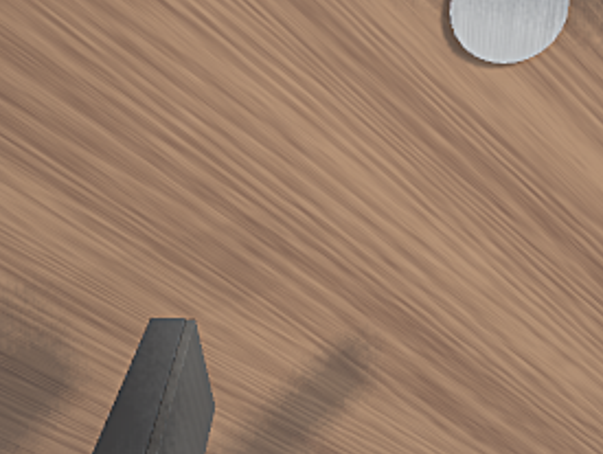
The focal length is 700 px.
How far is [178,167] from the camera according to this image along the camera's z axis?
16.7cm

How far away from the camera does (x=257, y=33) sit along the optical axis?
14.1 centimetres

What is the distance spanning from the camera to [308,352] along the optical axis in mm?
205

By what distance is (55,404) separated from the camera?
0.236 metres

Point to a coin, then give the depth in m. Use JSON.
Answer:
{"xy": [509, 5], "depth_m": 0.128}

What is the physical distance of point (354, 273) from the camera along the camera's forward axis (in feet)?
0.597
